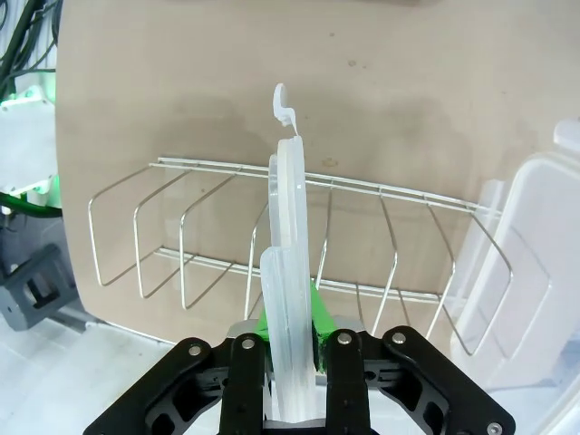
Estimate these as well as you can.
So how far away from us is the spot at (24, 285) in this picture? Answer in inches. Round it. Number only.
53
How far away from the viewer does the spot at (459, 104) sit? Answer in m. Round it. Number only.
0.22
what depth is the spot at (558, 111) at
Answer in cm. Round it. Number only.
20
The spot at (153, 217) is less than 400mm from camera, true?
yes
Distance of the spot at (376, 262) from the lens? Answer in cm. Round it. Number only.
27
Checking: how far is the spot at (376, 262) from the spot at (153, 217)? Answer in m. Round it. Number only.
0.21
